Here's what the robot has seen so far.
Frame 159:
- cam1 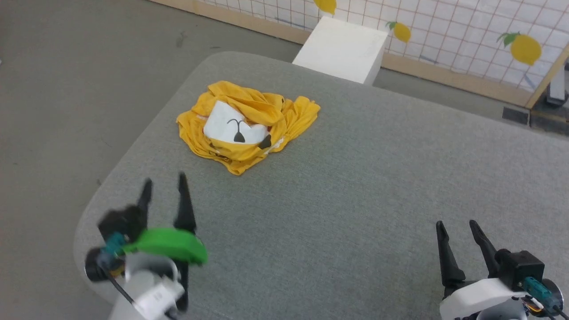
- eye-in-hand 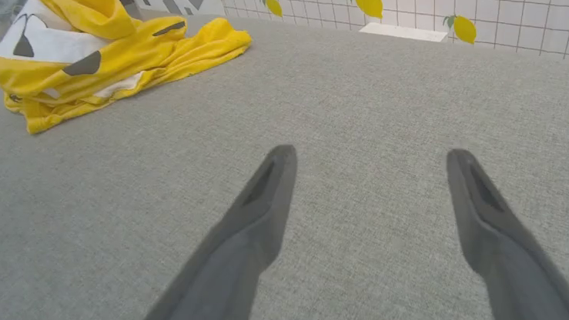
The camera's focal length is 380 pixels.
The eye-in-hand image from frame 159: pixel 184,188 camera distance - 258 mm.
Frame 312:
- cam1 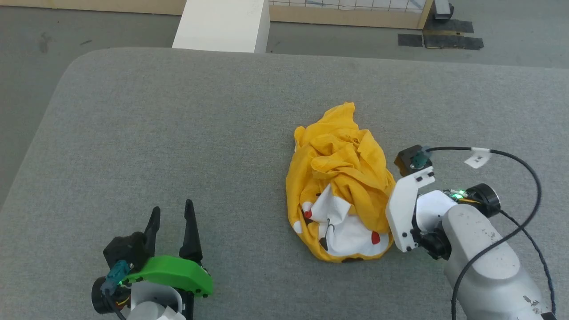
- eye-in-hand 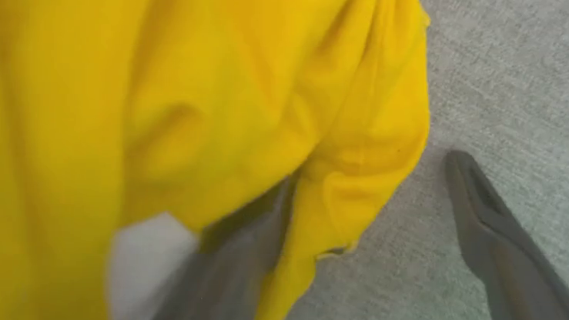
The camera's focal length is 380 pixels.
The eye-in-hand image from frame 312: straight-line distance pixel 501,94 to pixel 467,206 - 30 mm.
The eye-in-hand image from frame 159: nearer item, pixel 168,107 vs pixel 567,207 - Pixel 567,207.
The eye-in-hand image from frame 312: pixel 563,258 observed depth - 86 mm.
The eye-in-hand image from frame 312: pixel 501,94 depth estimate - 85 mm.
